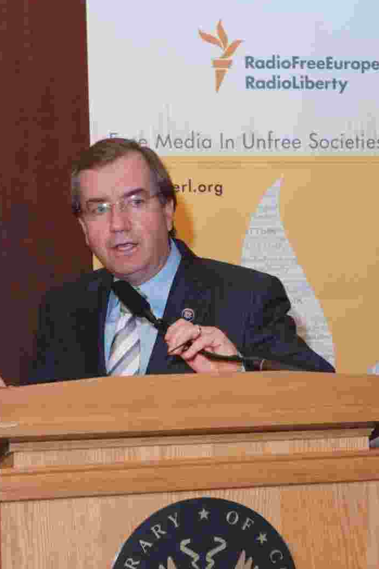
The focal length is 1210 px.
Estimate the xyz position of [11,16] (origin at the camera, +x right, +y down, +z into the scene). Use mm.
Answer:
(-731, -1102, 5029)

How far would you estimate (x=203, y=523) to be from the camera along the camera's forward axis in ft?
5.84

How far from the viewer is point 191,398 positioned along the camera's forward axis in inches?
72.7

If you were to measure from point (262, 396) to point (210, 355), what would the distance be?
17.6 inches

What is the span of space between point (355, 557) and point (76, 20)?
3.63m

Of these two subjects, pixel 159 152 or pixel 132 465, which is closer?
pixel 132 465

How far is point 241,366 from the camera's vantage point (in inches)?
112

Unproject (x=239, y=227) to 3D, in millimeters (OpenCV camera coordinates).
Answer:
(187, -213, 4528)

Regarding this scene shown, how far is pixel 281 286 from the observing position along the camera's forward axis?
11.1 ft

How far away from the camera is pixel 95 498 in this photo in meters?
1.76

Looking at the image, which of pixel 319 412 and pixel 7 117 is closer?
pixel 319 412

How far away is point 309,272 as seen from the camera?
455 cm

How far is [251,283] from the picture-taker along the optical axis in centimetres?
332

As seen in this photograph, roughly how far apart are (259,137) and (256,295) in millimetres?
1420

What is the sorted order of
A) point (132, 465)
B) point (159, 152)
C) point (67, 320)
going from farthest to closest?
point (159, 152), point (67, 320), point (132, 465)

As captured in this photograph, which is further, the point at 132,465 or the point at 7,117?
the point at 7,117

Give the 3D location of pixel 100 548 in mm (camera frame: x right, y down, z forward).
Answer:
(-129, 381, 1746)

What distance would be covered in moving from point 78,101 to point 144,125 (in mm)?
684

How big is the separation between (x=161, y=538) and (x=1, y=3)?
3.67 m

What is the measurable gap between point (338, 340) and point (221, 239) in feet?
1.90

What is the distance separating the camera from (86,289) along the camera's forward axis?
11.3 feet

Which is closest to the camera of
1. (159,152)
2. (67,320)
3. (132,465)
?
(132,465)

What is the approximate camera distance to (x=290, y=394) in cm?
188
